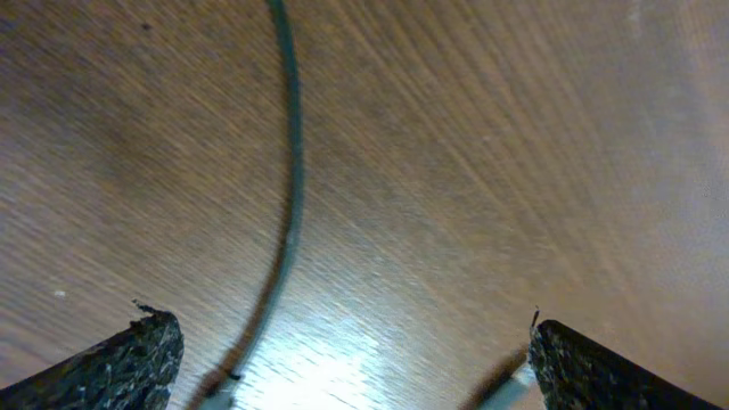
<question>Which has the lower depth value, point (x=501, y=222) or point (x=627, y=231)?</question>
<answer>point (x=501, y=222)</answer>
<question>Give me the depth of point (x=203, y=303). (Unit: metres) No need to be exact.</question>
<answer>0.13</answer>
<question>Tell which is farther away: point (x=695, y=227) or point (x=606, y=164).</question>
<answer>point (x=695, y=227)</answer>
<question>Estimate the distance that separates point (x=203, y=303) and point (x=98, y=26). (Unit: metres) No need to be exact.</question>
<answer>0.09</answer>
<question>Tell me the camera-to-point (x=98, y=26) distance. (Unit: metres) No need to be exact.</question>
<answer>0.09</answer>
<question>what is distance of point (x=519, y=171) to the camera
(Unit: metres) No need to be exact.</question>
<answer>0.15</answer>
